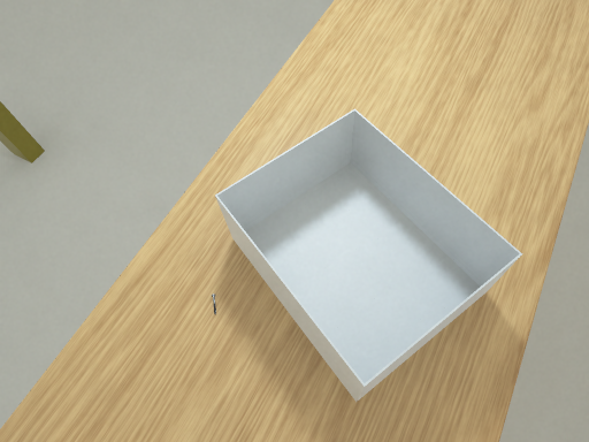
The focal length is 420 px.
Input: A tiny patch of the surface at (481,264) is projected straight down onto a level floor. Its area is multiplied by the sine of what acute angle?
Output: Around 0 degrees
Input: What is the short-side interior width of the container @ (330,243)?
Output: Around 21 centimetres
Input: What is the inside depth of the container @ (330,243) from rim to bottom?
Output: Around 11 centimetres
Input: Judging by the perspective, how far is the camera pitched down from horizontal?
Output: Around 60 degrees
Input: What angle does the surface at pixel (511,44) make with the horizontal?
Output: Around 0 degrees
